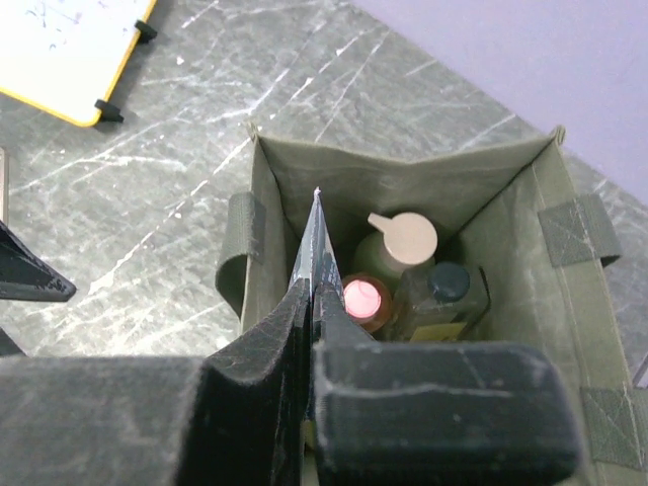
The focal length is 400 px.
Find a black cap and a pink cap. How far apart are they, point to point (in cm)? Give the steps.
Black cap: pixel (449, 280), depth ~ 34.8 cm
Pink cap: pixel (362, 299), depth ~ 31.7 cm
Offset across the image ~ 7.8 cm
Depth offset = 34.8 - 31.7 = 3.1 cm
Distance = sqrt(offset across the image**2 + depth offset**2) = sqrt(7.8**2 + 3.1**2) = 8.4 cm
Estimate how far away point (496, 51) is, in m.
0.546
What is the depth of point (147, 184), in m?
0.563
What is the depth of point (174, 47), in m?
0.630
